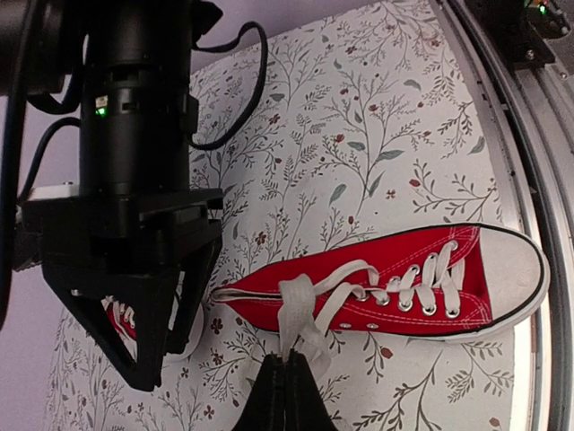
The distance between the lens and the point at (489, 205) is 22.2 cm.
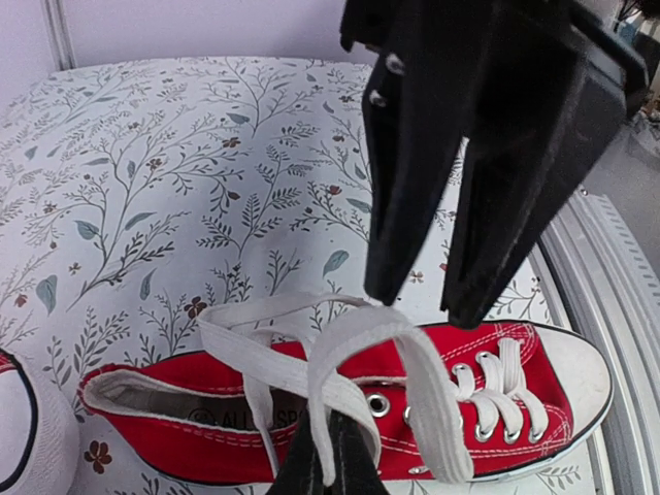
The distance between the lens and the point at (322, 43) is 51.8 cm.
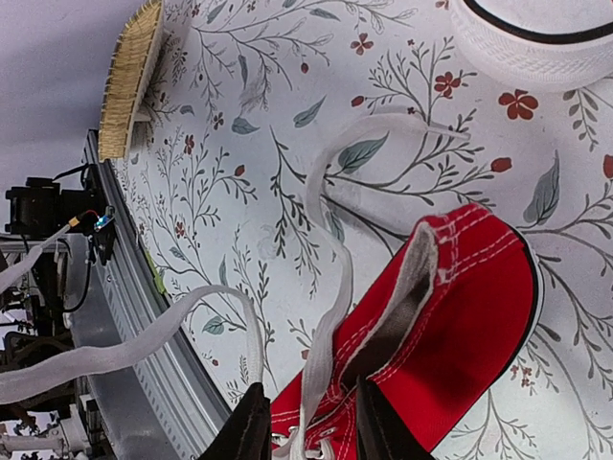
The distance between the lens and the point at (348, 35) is 16.9 cm.
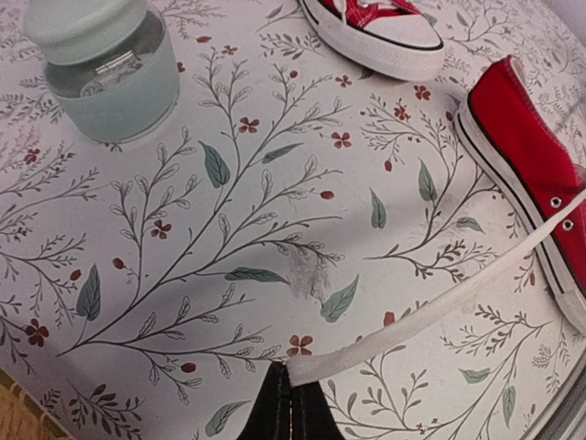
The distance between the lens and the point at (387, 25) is 19.0 cm.
